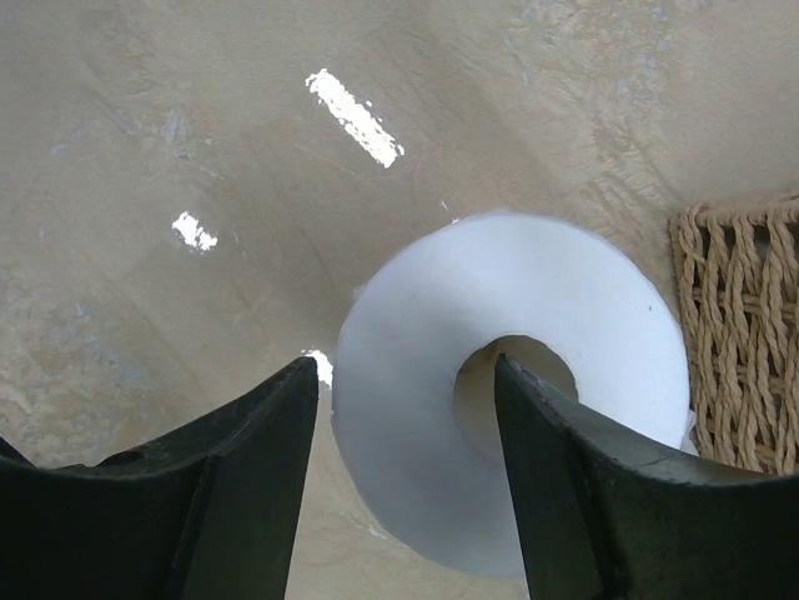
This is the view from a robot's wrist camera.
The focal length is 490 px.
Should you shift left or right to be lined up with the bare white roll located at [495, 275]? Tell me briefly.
Easy: right.
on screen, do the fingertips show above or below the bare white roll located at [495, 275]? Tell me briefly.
The fingertips appear below the bare white roll located at [495, 275] in the picture.
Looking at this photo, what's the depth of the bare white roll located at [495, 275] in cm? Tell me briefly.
Depth: 13.8 cm.
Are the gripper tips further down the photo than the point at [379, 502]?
No.
